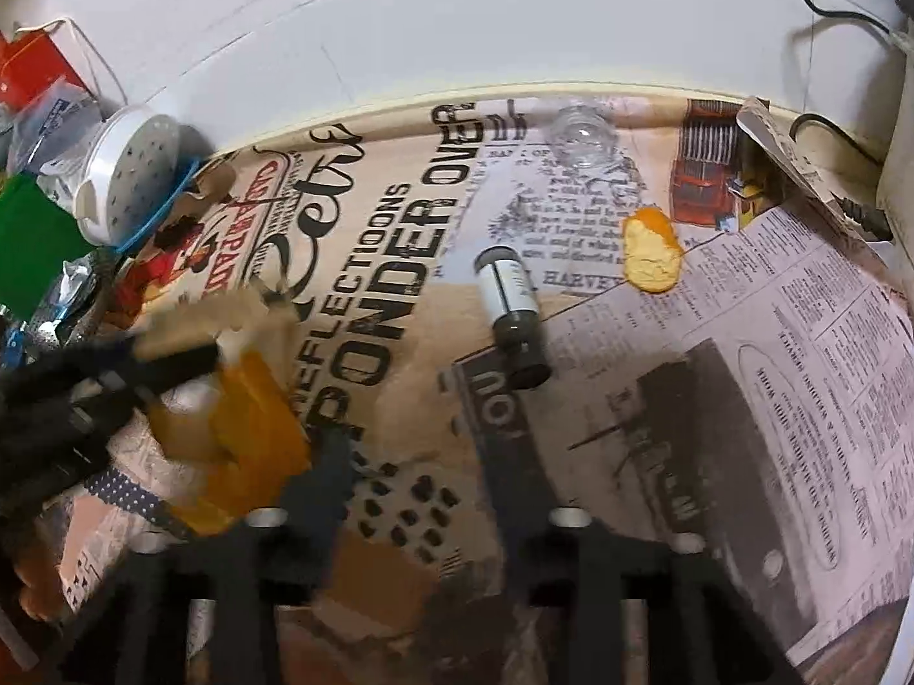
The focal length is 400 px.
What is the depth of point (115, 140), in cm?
29.8
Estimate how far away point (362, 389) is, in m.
0.225
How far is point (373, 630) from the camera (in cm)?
15.4
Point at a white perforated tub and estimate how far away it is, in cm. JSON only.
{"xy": [120, 175], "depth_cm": 31.7}
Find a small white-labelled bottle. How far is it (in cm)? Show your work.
Location: (512, 319)
Edges: (490, 324), (539, 310)
Apparent size = √((539 − 490)² + (324 − 310)²) = 51 px
Real size ≈ 2.7 cm
Depth = focal length × real size ÷ apparent size = 400 × 2.7 ÷ 51 = 21.2 cm
